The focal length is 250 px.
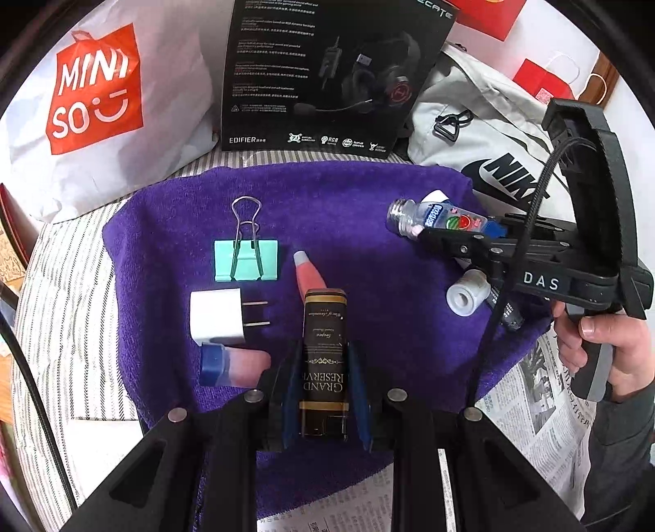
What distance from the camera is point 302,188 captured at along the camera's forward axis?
0.197 meters

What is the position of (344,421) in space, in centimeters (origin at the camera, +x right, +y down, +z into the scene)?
(0.9, 6.2, 10.1)

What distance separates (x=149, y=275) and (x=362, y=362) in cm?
13.0

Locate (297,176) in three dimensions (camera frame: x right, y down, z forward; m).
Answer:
(-0.022, -0.087, 0.189)

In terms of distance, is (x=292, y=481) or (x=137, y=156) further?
(x=137, y=156)

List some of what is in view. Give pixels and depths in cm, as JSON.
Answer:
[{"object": "dark box", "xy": [326, 352], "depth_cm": 11.8}]

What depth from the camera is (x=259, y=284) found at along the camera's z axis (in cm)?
16.2

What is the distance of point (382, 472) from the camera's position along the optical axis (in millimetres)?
122

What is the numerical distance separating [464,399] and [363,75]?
303 mm

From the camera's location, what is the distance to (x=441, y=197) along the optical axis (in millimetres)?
210

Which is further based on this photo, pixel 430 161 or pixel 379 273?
pixel 430 161

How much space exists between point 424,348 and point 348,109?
0.245 meters

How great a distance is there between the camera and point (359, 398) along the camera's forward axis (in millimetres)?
84

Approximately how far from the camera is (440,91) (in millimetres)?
210

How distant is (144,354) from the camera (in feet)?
0.327

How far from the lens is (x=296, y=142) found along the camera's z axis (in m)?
0.248

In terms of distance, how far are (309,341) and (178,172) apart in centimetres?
21.4
